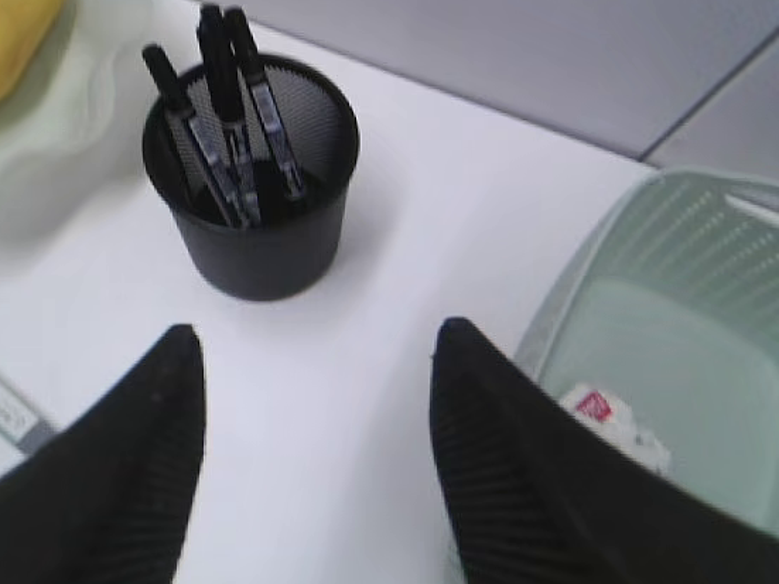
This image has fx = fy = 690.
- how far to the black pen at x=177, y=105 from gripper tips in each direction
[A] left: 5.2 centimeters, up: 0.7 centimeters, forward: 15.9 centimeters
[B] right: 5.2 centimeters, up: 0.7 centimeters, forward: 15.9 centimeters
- [A]
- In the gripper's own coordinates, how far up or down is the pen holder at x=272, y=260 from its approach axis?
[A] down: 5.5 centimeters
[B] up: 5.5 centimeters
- [A]
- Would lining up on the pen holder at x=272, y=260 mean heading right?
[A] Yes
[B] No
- [B]
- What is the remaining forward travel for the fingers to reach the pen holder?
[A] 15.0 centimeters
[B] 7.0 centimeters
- [A]
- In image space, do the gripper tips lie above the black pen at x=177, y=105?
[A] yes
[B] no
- [B]
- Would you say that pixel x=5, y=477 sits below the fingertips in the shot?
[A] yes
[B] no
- [A]
